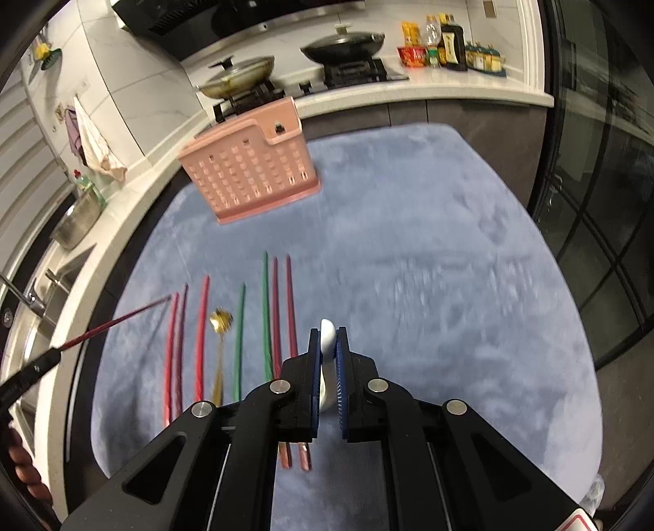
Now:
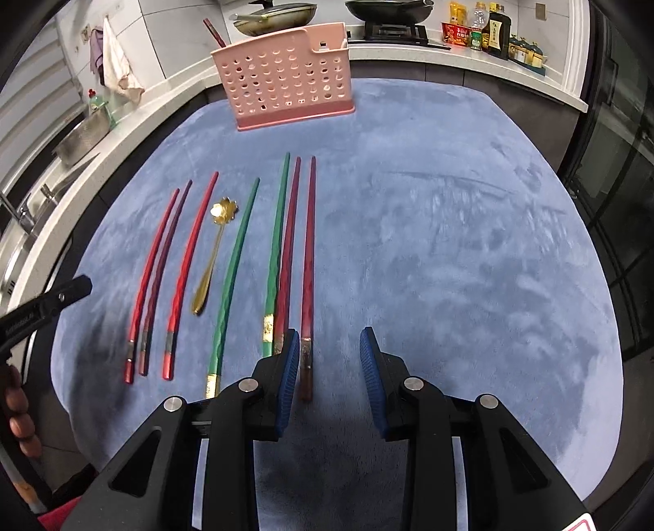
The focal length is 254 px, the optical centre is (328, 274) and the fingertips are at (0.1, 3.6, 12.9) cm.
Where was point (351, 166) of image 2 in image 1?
[321, 263]
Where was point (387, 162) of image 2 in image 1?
[353, 251]
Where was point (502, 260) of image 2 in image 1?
[460, 337]
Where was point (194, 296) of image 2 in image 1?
[212, 397]
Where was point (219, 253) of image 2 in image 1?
[224, 360]
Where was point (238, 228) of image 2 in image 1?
[235, 336]
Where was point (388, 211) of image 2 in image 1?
[355, 307]
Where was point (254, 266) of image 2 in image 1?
[253, 372]
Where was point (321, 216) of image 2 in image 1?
[299, 320]
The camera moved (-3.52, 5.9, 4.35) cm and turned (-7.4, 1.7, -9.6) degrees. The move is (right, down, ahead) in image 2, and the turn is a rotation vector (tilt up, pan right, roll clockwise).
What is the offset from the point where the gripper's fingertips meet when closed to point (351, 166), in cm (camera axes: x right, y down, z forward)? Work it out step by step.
In image 1: (321, 263)
Lens distortion: too large to triangulate
Depth ≈ 24.6 cm
Right of the camera ≈ 2.4 cm
Down from the camera ≈ -11.2 cm
From the fingertips = (right, down, depth) - fingertips = (2.4, -11.2, 24.6) - (0.1, 3.6, 12.9) = (2.3, -14.8, 11.7) cm
Between the fingers? no
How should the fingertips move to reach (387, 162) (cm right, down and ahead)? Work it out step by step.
In image 1: (353, 251)
Lens distortion: too large to triangulate
Depth ≈ 24.4 cm
Right of the camera ≈ 6.2 cm
Down from the camera ≈ -11.8 cm
From the fingertips = (right, down, depth) - fingertips = (6.2, -11.8, 24.4) - (0.1, 3.6, 12.9) = (6.1, -15.4, 11.5) cm
Between the fingers? no
